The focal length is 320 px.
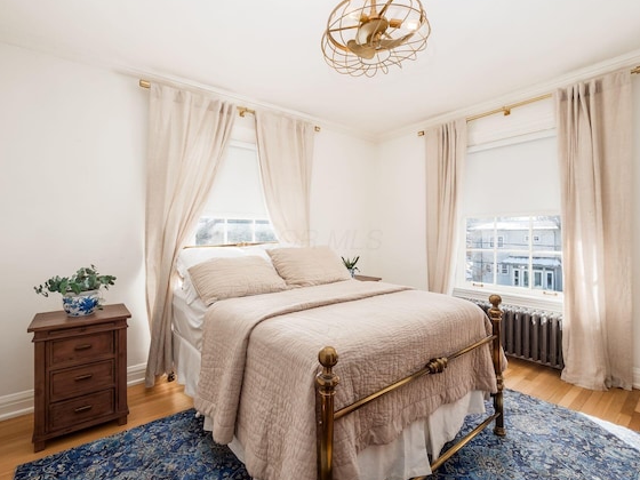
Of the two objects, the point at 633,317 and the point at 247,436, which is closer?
the point at 247,436

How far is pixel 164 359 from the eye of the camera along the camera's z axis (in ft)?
8.31

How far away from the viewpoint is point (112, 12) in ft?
6.29

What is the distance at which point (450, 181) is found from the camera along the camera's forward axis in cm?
349

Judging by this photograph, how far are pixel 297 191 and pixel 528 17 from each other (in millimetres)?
2294

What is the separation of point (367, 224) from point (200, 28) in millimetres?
2987

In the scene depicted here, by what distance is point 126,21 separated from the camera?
6.55ft

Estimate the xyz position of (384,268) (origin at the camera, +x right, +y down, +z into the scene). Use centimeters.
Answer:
(86, 38, 436)

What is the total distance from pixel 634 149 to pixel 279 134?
9.83ft

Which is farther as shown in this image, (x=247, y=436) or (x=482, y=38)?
(x=482, y=38)

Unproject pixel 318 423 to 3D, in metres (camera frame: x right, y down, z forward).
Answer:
(-0.01, 0.63, 1.10)

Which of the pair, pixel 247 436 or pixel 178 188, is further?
pixel 178 188

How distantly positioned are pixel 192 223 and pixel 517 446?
2.73 m

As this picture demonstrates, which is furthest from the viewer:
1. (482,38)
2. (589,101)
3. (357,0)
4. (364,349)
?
(589,101)

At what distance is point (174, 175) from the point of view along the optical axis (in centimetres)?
267

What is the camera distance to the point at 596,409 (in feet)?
7.45

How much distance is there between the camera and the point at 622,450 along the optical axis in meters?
1.83

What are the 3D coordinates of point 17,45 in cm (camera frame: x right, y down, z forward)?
(-206, -133, 212)

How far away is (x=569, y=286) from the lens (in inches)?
108

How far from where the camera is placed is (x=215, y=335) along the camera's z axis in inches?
70.0

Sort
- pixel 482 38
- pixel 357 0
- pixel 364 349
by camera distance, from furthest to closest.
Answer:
pixel 482 38, pixel 357 0, pixel 364 349

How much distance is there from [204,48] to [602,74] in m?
3.09

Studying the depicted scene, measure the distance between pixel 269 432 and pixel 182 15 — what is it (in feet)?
7.74
